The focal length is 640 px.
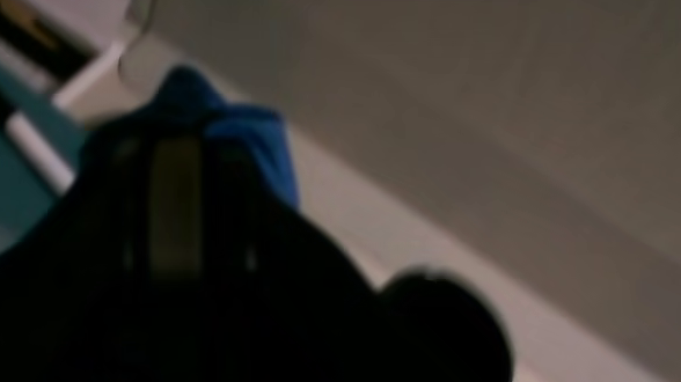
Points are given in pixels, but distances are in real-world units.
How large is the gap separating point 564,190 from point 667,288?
4.06 inches

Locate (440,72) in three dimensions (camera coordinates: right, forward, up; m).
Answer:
(0.062, 0.451, 0.078)

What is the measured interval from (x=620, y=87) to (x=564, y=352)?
230 mm

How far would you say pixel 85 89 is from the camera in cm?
49.7

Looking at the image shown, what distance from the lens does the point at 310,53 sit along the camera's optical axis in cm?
48.3

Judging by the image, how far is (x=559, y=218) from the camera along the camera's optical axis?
1.623ft

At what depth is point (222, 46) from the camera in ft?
1.682

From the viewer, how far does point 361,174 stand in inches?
21.54

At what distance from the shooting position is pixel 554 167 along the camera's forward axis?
18.37 inches

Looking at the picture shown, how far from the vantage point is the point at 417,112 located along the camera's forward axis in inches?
18.98

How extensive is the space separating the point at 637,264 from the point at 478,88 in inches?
6.74

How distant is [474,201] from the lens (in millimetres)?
517

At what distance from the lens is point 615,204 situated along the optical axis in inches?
18.38

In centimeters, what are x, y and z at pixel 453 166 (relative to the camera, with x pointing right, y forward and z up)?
(7.8, 50.2, 1.8)

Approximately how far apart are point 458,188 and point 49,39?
1.173ft

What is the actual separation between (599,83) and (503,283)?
19.7 centimetres

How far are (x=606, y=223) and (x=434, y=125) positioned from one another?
0.131 meters

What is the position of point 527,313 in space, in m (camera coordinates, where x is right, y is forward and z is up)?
(0.143, 0.551, -0.099)
